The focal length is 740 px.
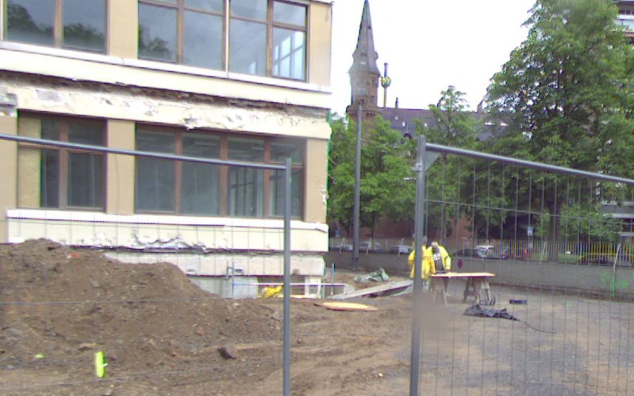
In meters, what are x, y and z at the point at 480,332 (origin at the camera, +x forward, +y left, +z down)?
(12.87, -2.95, 2.32)

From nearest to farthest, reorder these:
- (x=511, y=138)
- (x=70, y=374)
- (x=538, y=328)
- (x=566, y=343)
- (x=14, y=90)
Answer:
(x=70, y=374)
(x=566, y=343)
(x=538, y=328)
(x=14, y=90)
(x=511, y=138)

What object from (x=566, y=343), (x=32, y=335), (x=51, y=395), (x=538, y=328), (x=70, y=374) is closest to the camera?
(x=51, y=395)

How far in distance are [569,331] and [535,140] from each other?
66.5ft

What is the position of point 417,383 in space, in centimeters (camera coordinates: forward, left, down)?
(824, -115, 204)

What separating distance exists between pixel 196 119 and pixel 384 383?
51.8 feet

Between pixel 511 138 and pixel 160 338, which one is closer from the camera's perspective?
pixel 160 338

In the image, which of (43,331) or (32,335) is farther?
(43,331)

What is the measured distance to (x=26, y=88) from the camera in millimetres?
21289

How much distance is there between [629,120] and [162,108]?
17689 mm

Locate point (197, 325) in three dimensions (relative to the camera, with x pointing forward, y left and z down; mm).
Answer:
(11411, 1756, 1868)

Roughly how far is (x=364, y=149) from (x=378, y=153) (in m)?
1.09

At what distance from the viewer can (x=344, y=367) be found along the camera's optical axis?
8704mm

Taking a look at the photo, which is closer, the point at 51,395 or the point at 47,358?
the point at 51,395

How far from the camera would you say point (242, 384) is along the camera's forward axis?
7.79 metres

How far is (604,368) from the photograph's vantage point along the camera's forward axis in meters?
9.14

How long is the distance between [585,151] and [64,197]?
22.7 m

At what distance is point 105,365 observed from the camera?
863 centimetres

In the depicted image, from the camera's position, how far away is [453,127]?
41370 millimetres

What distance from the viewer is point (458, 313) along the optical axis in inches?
660

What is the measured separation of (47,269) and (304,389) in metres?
5.62

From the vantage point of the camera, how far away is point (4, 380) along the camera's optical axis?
783 cm

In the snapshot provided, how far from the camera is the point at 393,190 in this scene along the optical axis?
42.6 metres
